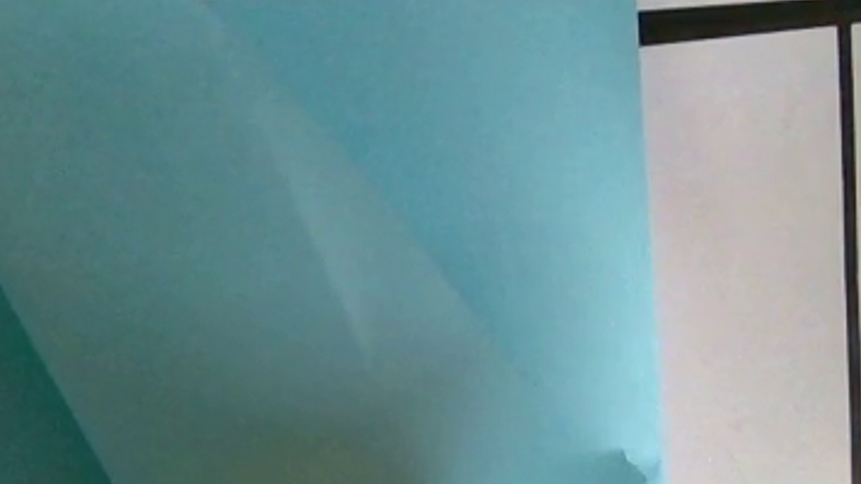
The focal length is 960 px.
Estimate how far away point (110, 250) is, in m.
0.069
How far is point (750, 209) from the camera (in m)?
0.125
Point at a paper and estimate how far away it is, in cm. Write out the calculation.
Pixel: (310, 417)
Endpoints: (90, 437), (401, 171)
Apparent span = √((401 − 90)² + (437 − 171)²) = 409 px
Real span ≈ 3.4 cm
Depth = focal length × real span ÷ apparent span = 960 × 3.4 ÷ 409 = 8.0 cm
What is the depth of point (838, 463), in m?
0.144
